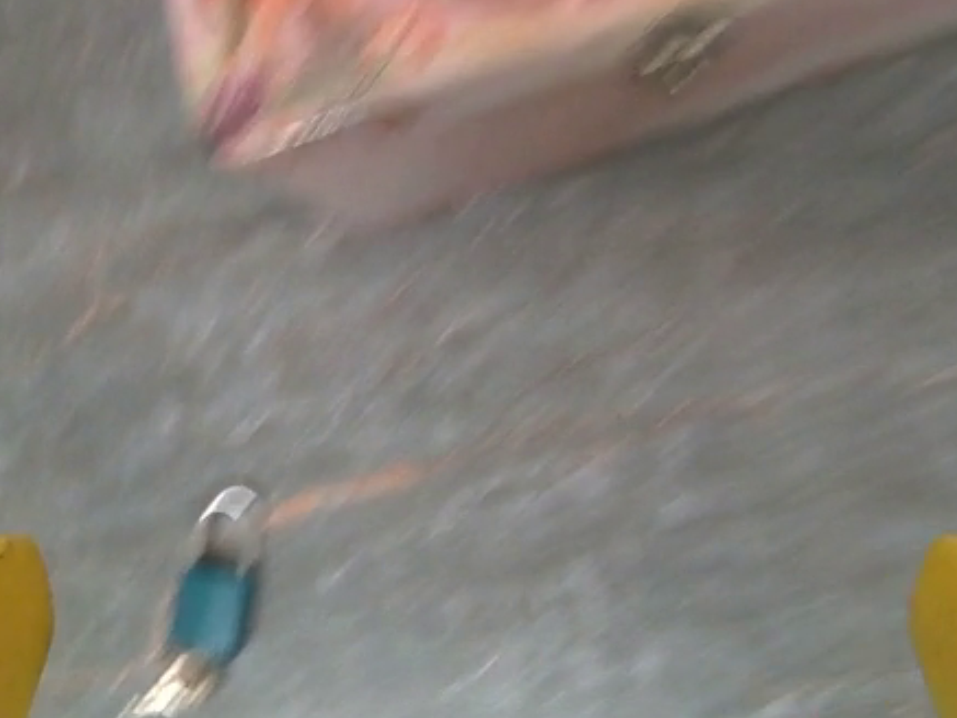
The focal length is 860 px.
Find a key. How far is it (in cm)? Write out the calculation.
Pixel: (171, 686)
Edges: (169, 716), (255, 494)
Apparent span = sqrt((255 - 169)**2 + (716 - 494)**2) = 238 px
Physical span ~ 7.5 cm
Depth = focal length * physical span / apparent span = 860 * 7.5 / 238 = 27.1 cm
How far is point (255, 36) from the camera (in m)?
0.219
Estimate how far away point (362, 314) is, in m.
0.288
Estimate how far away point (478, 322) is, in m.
0.278
